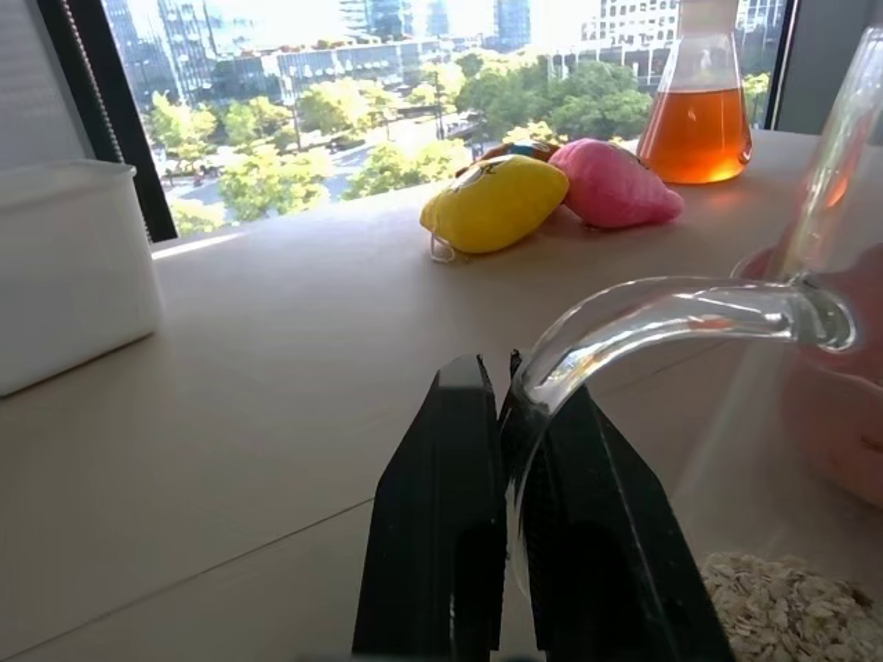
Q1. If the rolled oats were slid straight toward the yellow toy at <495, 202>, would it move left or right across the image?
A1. left

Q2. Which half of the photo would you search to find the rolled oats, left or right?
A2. right

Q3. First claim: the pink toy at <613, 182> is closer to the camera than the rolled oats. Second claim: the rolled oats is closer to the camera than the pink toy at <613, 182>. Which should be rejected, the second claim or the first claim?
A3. the first claim

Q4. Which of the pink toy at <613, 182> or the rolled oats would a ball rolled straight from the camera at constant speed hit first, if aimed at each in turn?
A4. the rolled oats

